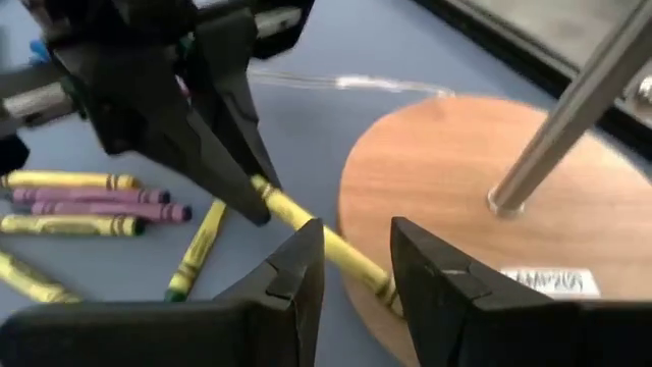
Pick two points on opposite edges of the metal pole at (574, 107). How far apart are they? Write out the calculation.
Real span ≈ 1.1 cm
Endpoints: (562, 97), (594, 124)
Apparent span = sqrt((594 - 562)^2 + (124 - 97)^2) = 42 px
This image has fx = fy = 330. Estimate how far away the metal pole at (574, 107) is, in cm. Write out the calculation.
Distance from the camera = focal length * real span / apparent span = 330 * 1.1 / 42 = 8.6 cm
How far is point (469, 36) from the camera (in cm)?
26.9
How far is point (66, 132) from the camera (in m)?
0.208
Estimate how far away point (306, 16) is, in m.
0.189
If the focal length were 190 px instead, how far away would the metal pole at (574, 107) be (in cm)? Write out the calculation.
Distance from the camera = focal length * real span / apparent span = 190 * 1.1 / 42 = 5.0 cm
